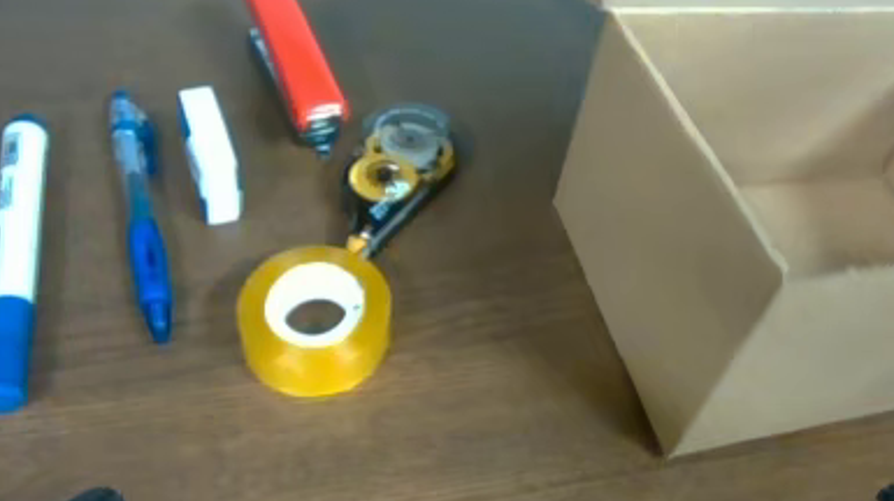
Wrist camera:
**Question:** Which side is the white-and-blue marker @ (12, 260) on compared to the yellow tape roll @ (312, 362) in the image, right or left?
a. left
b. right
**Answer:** a.

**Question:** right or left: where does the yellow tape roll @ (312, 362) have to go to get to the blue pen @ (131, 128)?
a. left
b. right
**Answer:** a.

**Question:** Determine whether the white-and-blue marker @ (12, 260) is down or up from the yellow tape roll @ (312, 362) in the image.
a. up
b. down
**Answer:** a.

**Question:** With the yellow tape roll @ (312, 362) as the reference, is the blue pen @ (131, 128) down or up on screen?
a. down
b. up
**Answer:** b.

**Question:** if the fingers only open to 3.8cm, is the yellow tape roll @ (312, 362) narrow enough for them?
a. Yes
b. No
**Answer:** b.

